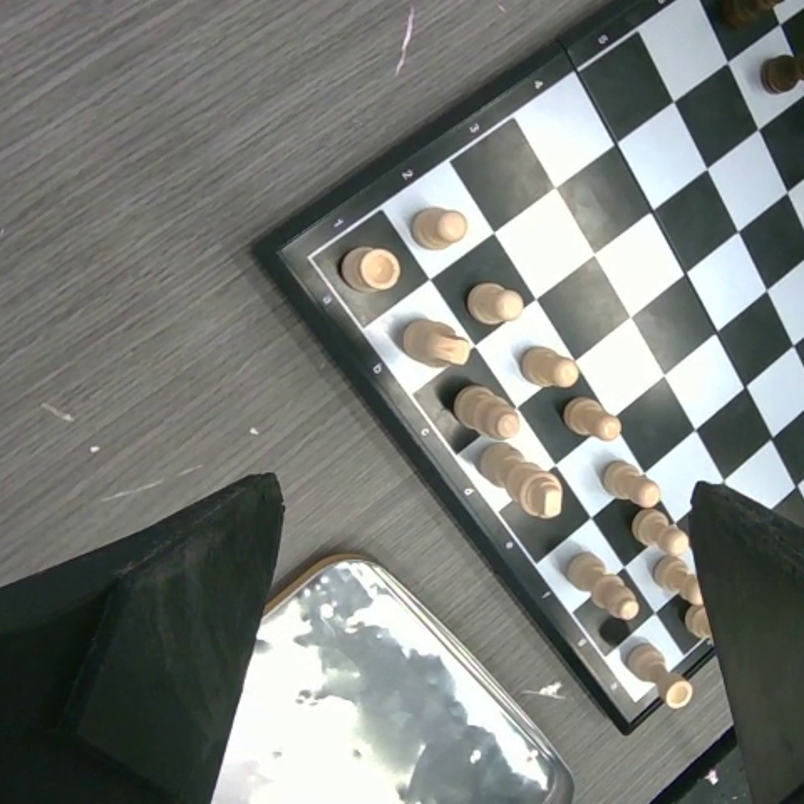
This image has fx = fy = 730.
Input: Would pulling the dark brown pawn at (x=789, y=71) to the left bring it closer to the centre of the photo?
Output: Yes
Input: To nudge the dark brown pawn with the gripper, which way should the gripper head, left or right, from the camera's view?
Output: Right
